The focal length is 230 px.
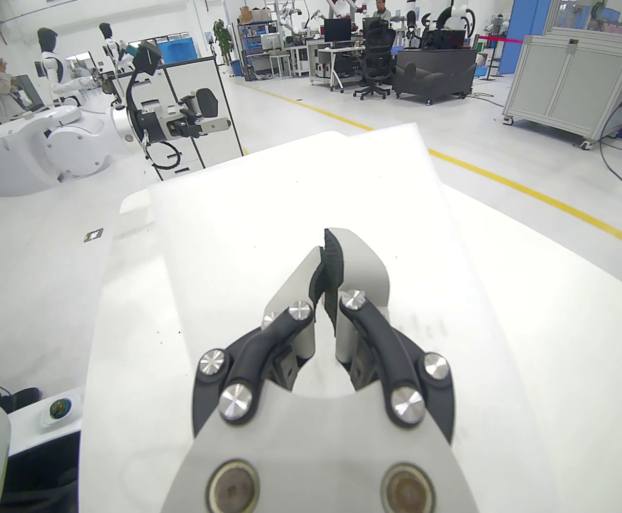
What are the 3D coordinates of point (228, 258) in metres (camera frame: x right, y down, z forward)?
(-0.131, 0.024, 0.356)

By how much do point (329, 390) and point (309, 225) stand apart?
25.0 centimetres

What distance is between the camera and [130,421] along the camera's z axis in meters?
0.199

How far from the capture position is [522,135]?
7.276 feet

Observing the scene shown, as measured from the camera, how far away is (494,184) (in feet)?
5.335

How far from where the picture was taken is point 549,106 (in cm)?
205.1

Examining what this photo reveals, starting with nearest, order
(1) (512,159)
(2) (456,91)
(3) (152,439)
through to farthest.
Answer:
1. (3) (152,439)
2. (1) (512,159)
3. (2) (456,91)

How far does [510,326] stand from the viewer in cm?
22.1

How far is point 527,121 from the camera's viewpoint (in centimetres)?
251.5

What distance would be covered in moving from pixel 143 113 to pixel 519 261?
593 millimetres

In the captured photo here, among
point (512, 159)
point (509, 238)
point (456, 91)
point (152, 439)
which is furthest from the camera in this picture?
point (456, 91)

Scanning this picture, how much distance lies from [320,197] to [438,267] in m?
0.248

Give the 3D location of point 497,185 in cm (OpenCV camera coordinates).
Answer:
(129.9, -40.0, 161.2)

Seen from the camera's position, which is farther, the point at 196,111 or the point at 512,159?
the point at 512,159

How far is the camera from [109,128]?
1.127 ft

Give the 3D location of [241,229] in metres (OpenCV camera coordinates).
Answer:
(-0.126, -0.024, 0.408)

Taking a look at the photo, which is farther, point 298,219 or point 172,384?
point 298,219

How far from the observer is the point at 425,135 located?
249.0 centimetres

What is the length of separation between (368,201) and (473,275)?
20.9cm

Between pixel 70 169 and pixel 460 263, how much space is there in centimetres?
58.9

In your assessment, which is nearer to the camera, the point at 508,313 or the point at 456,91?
the point at 508,313

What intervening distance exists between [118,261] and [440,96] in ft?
14.976

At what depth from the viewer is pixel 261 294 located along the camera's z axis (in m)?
0.293
